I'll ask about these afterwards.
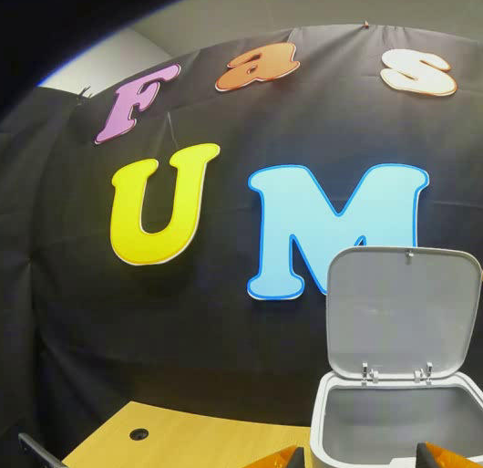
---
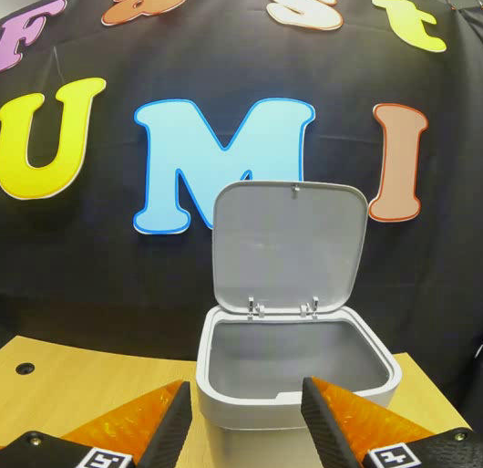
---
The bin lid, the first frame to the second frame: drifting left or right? Left
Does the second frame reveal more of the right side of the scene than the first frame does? Yes
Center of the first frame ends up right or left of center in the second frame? Left
